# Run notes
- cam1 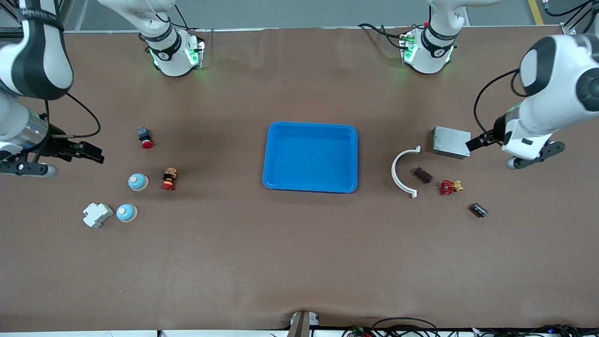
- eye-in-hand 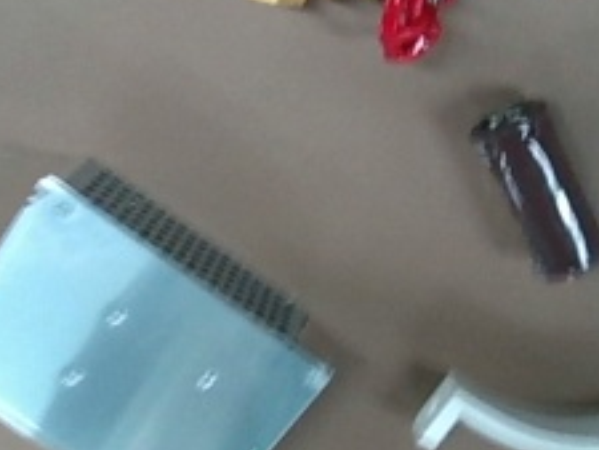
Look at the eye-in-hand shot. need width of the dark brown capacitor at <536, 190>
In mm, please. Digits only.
25

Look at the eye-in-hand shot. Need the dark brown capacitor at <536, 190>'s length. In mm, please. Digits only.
67

